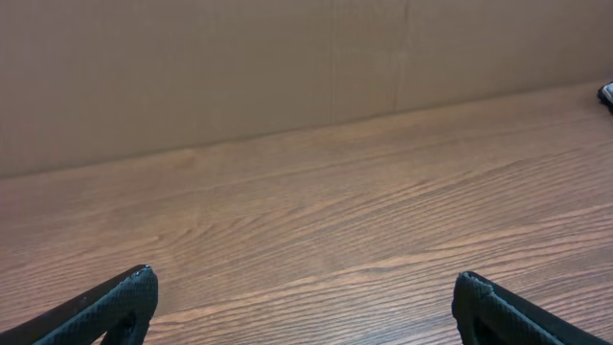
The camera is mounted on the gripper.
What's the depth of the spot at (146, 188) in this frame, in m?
The camera is 0.486 m from the spot at (146, 188).
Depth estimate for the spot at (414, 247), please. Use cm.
It's 33.9 cm away.
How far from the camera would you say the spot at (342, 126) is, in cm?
It's 63.9 cm away.
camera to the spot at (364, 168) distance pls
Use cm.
Its depth is about 49.2 cm.
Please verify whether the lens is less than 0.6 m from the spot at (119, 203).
yes
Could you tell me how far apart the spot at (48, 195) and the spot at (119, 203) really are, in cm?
About 13.6 cm, straight-line.
